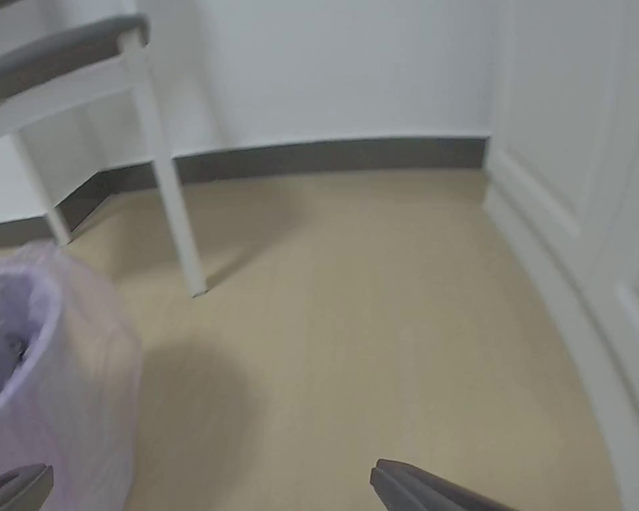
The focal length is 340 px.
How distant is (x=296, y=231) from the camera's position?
2.384 ft

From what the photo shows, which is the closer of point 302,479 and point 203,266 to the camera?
point 302,479

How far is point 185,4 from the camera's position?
71.1cm

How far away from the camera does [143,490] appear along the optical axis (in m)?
0.29

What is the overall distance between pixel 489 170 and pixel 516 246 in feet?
0.57

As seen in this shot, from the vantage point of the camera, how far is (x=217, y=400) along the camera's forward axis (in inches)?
15.62

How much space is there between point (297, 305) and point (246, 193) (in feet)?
1.49

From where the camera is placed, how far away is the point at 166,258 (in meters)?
0.66

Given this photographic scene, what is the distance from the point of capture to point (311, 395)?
410 mm

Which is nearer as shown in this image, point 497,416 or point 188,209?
point 497,416

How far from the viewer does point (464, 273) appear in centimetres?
60.7

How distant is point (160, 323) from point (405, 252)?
456 mm

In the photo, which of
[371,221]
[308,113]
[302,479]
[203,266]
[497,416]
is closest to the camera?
[302,479]

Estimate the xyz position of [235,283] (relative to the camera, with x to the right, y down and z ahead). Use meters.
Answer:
(-0.144, 0.049, 0.592)

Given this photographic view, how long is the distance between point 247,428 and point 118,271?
1.527 feet

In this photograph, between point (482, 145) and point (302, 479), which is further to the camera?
point (482, 145)

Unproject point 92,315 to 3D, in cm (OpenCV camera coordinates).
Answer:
(-16.9, 4.4, 21.8)

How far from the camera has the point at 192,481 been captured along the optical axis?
0.31m

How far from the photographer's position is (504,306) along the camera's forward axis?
54.2 cm

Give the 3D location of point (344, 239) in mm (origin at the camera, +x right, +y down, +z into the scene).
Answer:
(50, -31, 699)

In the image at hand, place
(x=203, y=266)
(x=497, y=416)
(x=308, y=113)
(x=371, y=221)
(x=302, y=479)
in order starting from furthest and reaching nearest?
(x=308, y=113)
(x=371, y=221)
(x=203, y=266)
(x=497, y=416)
(x=302, y=479)

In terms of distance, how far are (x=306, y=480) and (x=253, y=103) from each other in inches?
33.38

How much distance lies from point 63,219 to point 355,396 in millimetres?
842
